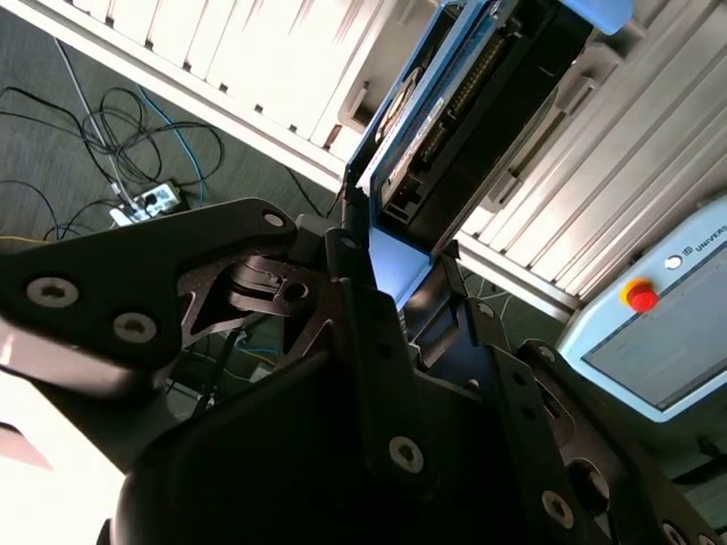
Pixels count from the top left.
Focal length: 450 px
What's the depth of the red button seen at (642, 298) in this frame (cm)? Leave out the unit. 49.0
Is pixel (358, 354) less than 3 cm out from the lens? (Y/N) N
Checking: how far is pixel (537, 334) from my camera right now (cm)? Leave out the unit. 163.7
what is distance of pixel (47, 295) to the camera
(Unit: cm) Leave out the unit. 6.6
